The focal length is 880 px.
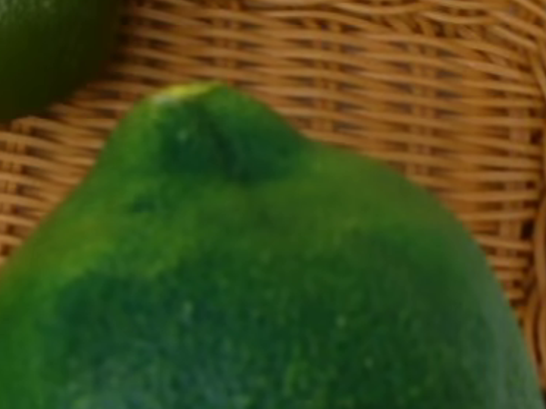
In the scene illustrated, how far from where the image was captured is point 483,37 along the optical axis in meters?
0.23

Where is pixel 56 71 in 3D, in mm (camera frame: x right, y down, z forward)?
(-47, -29, 192)

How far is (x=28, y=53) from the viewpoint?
185mm

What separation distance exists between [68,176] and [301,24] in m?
0.07

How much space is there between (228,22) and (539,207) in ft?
0.31

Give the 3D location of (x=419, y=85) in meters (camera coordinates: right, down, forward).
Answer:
(0.038, -0.031, 0.234)

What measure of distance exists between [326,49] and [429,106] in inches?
1.22

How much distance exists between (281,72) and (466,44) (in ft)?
0.16

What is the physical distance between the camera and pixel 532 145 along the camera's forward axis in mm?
234

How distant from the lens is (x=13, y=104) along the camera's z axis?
19.4 centimetres

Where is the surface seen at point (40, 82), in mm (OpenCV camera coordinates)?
(-51, -27, 192)

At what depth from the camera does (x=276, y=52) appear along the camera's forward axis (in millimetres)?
235

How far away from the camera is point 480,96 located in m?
0.23

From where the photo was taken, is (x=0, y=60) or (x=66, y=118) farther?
(x=66, y=118)

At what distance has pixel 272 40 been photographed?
0.23 m

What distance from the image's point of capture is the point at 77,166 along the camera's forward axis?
8.88 inches

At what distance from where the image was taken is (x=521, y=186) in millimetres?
232

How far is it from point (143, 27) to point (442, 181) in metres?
0.09

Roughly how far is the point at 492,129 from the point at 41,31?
0.12 metres

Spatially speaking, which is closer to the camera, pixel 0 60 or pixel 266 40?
pixel 0 60
